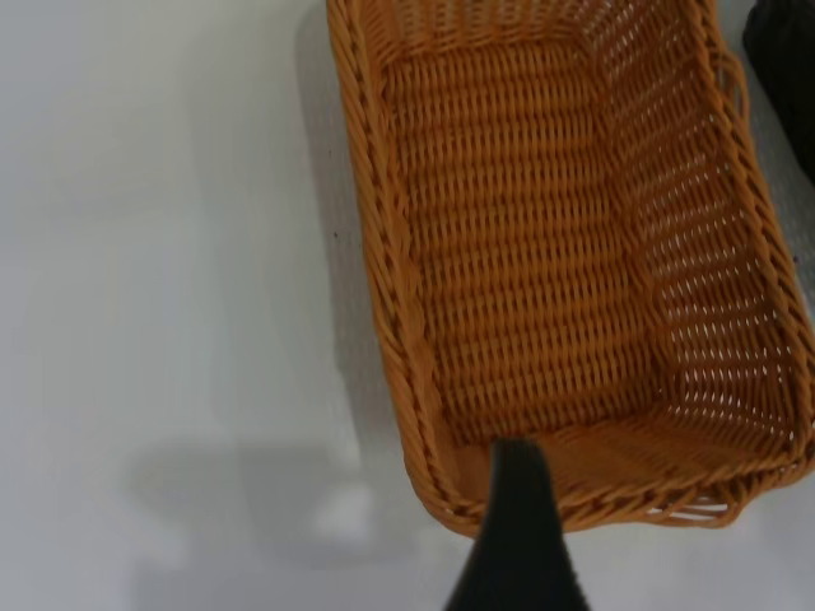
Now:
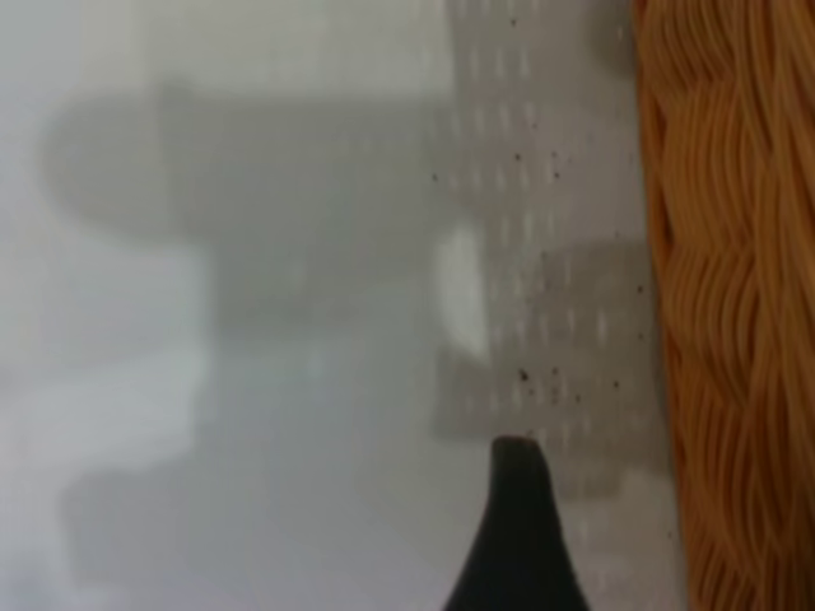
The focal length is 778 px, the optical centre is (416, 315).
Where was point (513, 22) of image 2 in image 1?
[327, 110]
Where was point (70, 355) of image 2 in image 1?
[157, 219]
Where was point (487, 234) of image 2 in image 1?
[318, 184]
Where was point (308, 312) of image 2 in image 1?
[246, 209]
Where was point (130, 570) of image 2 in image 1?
[174, 299]
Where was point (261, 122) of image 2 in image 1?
[230, 142]
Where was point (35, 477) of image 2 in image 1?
[141, 262]
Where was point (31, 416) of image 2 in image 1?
[142, 240]
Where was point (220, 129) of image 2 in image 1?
[215, 144]
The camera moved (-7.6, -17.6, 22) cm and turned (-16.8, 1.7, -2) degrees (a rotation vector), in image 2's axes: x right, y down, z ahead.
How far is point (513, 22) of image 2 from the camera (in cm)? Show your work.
Same point in image 1: (327, 110)
Lens distortion: small
Corrected for the turn = (327, 110) rotated by (16.8, -1.7, 2) degrees = (302, -168)
Parallax in x = 302 − 513 = -211 px
Pixels from centre = 302 − 416 = -114 px
Depth = (focal length × move right − pixels from centre × move ahead) / parallax = (778 × (-7.6) − (-114) × 22) / (-211) = (-5912.8 − (-2508)) / (-211) = -3404.8 / (-211) = 16.1 cm
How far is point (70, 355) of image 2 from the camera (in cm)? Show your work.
Same point in image 1: (157, 219)
Lens distortion: small
Corrected for the turn = (157, 219) rotated by (16.8, -1.7, 2) degrees = (115, -42)
Parallax in y = -42 − 355 = -397 px
Pixels from centre = -42 − 315 = -357 px
Depth = (focal length × move down − pixels from centre × move ahead) / parallax = (778 × (-17.6) − (-357) × 22) / (-397) = (-13692.8 − (-7854)) / (-397) = -5838.8 / (-397) = 14.7 cm
